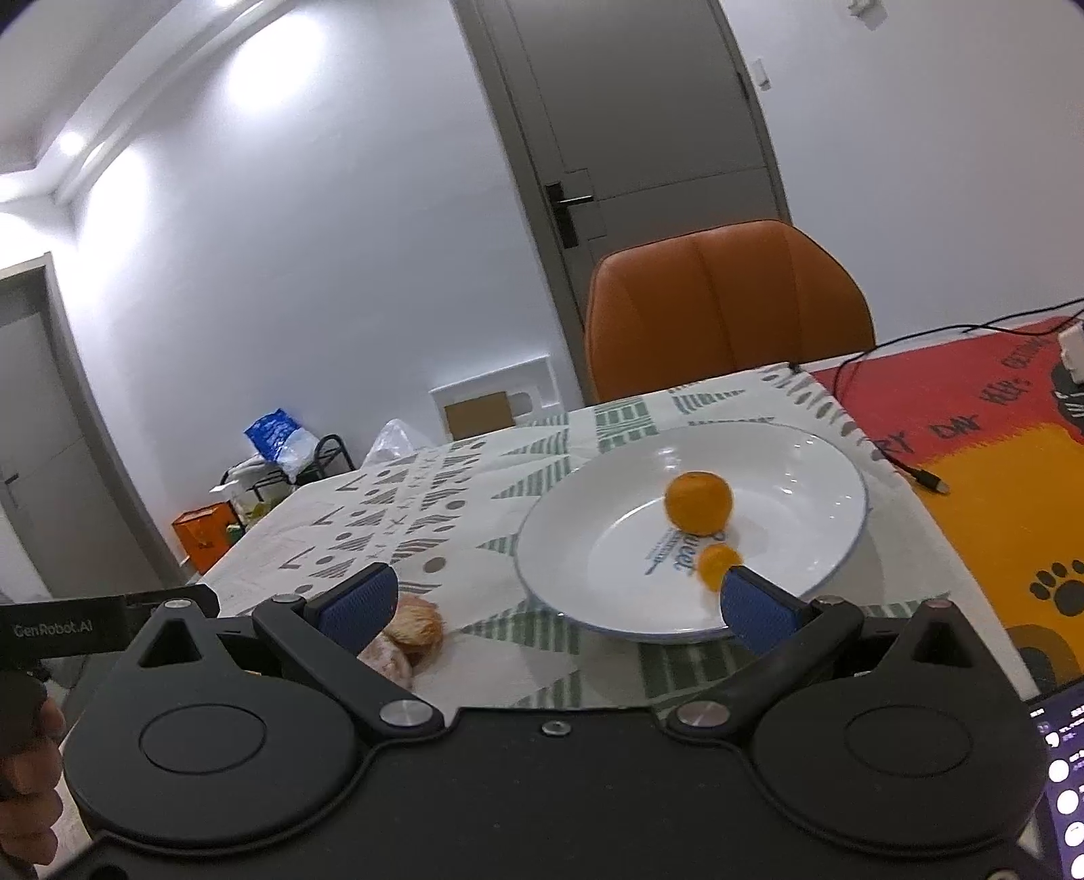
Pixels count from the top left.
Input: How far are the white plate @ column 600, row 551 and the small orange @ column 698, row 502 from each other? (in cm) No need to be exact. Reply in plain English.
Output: Straight line: 7 cm.
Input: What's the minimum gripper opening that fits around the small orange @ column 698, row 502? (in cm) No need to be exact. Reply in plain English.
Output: That'd be about 4 cm.
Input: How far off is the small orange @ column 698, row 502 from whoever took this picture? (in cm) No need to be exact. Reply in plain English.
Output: 30 cm.
